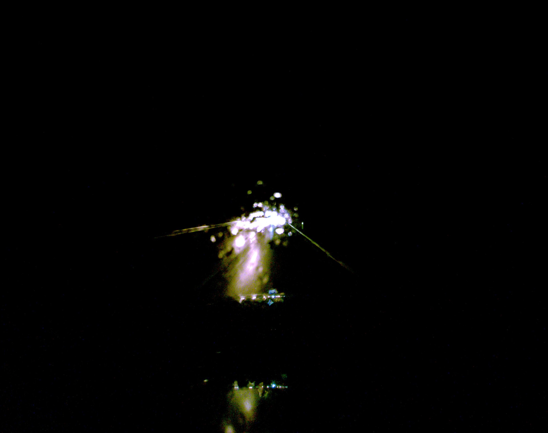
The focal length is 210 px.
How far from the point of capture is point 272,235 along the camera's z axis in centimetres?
1590

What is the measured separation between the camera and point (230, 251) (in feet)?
28.3

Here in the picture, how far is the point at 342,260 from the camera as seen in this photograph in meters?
6.60

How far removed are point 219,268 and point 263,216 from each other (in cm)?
4405

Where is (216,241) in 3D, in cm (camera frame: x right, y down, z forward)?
(-357, 153, 1189)

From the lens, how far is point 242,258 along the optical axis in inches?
288

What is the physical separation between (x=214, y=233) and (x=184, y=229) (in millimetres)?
6871

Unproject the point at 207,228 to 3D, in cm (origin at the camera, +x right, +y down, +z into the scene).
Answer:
(-598, 109, 1751)

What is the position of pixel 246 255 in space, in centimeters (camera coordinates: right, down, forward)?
(-120, 151, 786)

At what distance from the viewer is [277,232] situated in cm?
1890

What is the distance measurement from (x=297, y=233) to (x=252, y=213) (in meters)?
6.41

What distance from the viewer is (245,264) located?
6491mm

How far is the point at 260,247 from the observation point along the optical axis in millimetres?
9786

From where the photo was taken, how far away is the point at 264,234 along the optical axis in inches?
660

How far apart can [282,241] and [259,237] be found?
2793mm

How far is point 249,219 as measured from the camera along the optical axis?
2233 centimetres

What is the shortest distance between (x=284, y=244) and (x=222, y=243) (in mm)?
3419
